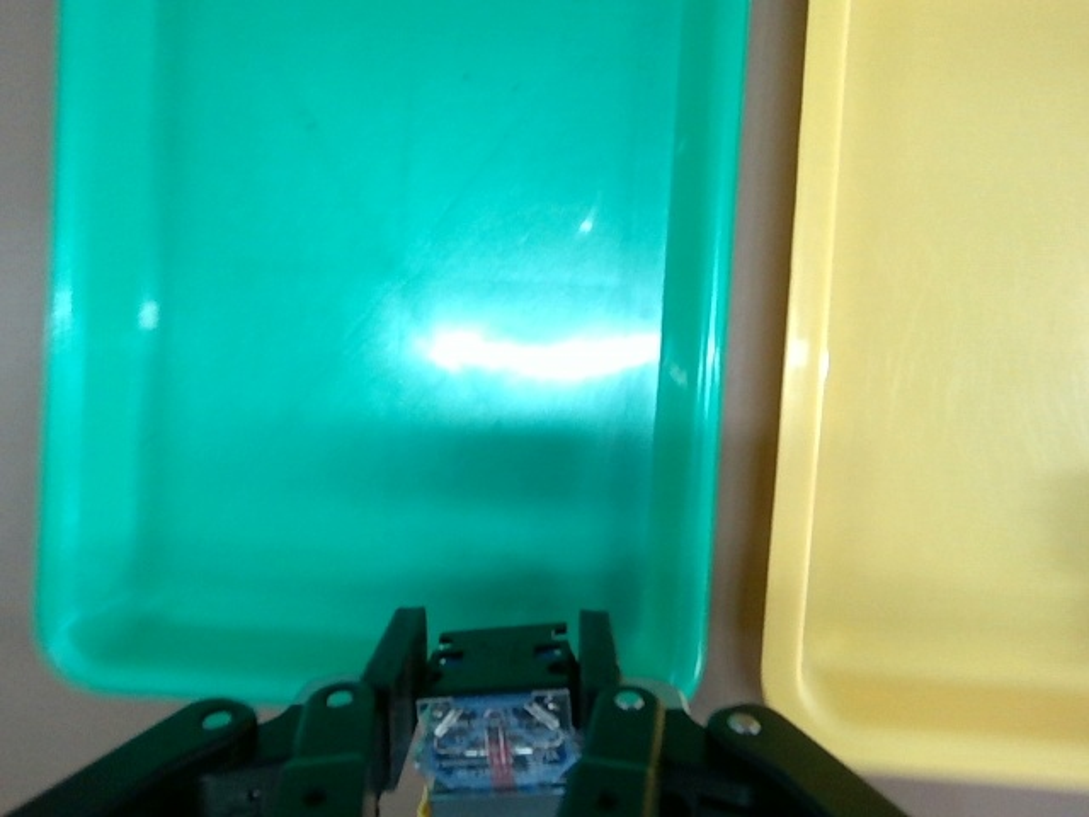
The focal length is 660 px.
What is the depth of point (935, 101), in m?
0.254
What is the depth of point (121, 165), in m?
0.251
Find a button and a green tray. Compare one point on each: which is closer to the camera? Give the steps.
Button: pixel (497, 741), depth ~ 13.7 cm
Green tray: pixel (375, 341), depth ~ 26.2 cm
Compare the depths: 13.7 < 26.2
Closer to the camera: button
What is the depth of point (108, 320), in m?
0.251
